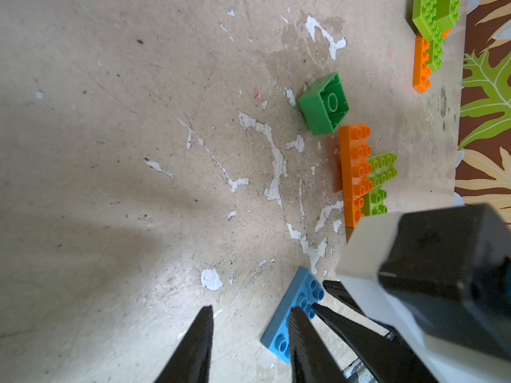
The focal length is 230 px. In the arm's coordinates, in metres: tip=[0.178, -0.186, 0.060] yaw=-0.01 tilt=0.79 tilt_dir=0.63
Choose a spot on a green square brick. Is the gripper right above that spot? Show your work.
Green square brick: pixel (324, 103)
Where the gripper would land: (199, 281)
Error right in the image ≈ 0.092 m
Error up in the image ≈ 0.112 m
Image right, in the arm's axes = (cos(yaw), sin(yaw)) = (cos(-0.01), sin(-0.01)) = (1.000, -0.010)
Image up, in the arm's axes = (-sin(yaw), cos(yaw)) = (0.010, 1.000)
Move = error right × image right + error up × image up = 0.092 × (1.000, -0.010) + 0.112 × (0.010, 1.000) = (0.093, 0.111) m
Goal = tip + move = (0.178, -0.186) + (0.093, 0.111) = (0.271, -0.075) m
Length of the move = √(0.093² + 0.111²) = 0.145 m
Lined up (within 0.02 m)? 0.145 ≥ 0.02, so no
